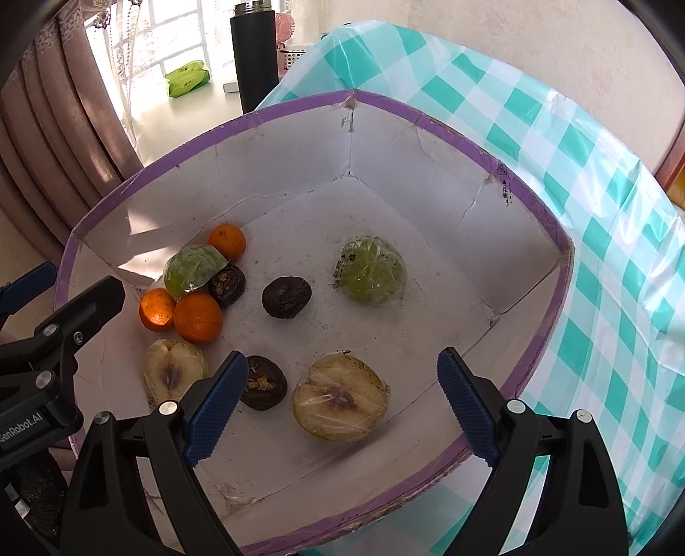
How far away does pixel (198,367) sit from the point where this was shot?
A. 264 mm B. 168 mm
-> B. 168 mm
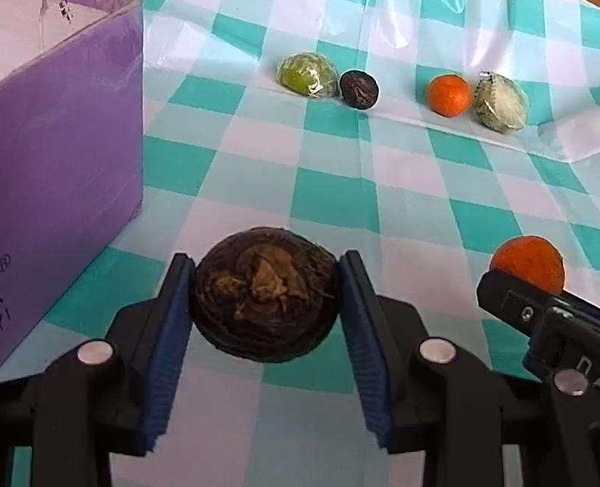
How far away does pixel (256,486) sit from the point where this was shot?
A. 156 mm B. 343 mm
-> A. 156 mm
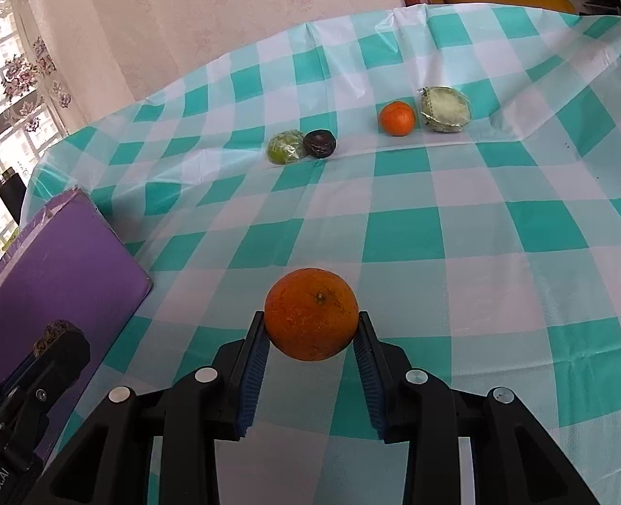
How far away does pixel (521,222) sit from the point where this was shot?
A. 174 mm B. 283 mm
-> A. 174 mm
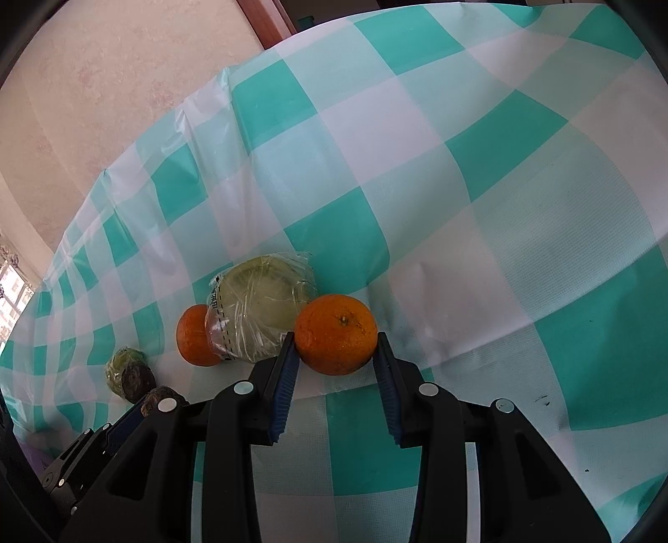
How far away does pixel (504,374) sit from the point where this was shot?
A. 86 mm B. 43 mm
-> A. 86 mm
